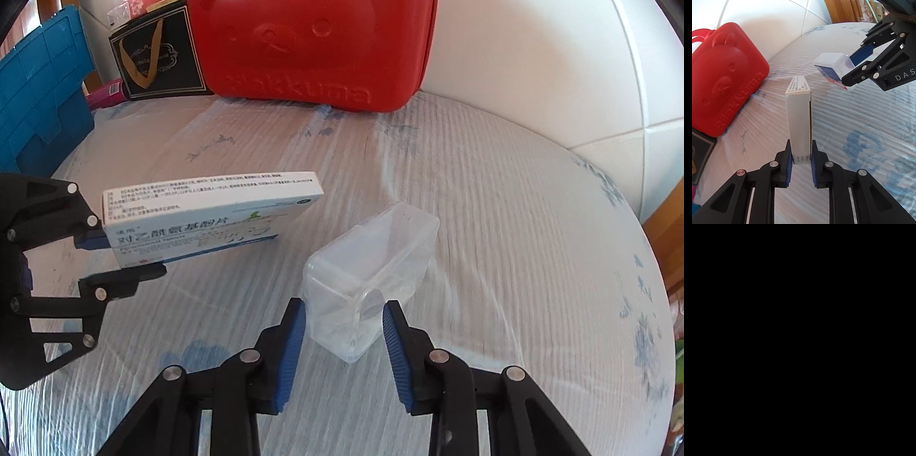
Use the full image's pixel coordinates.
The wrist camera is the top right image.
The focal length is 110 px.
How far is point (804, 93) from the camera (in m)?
0.072
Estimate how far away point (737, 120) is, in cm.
28.6
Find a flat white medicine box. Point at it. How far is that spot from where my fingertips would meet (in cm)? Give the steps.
Where the fingertips would meet: pixel (801, 142), depth ≈ 13.1 cm
Flat white medicine box: pixel (799, 117), depth ≈ 7.6 cm
Ahead = object depth - fingertip depth = 7.6 - 13.1 = -5.5 cm
Right of the fingertips ≈ -0.1 cm
Down from the fingertips ≈ -3.3 cm
Distance = √(ahead² + right² + down²) = √((-5.5)² + (-0.1)² + (-3.3)²) = 6.4 cm
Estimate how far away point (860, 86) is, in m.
0.187
